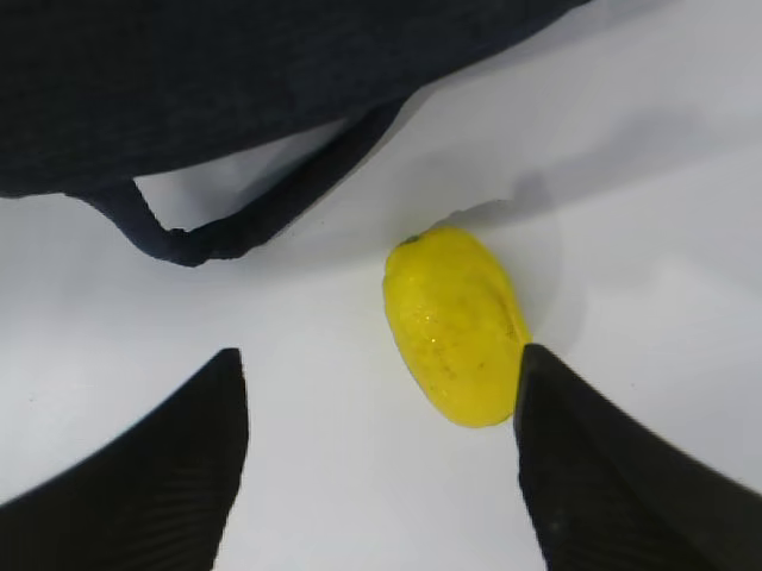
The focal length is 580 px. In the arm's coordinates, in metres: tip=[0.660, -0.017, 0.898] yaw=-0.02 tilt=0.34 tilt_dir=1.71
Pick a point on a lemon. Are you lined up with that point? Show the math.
Lemon: pixel (455, 327)
Spot straight below the gripper: (386, 317)
Offset right in the picture ~ 0.022 m
Offset up in the picture ~ -0.002 m
Picture right, in the arm's axes = (cos(yaw), sin(yaw)) = (cos(-0.02), sin(-0.02)) = (1.000, -0.020)
Picture up, in the arm's axes = (-sin(yaw), cos(yaw)) = (0.020, 1.000)
Move = offset right * picture right + offset up * picture up = 0.022 * (1.000, -0.020) + (-0.002) * (0.020, 1.000) = (0.022, -0.002) m
Goal = tip + move = (0.660, -0.017) + (0.022, -0.002) = (0.682, -0.019) m
Distance to move = sqrt(0.022**2 + (-0.002)**2) = 0.022 m
Lined up (within 0.02 m)? 0.022 >= 0.02, so no
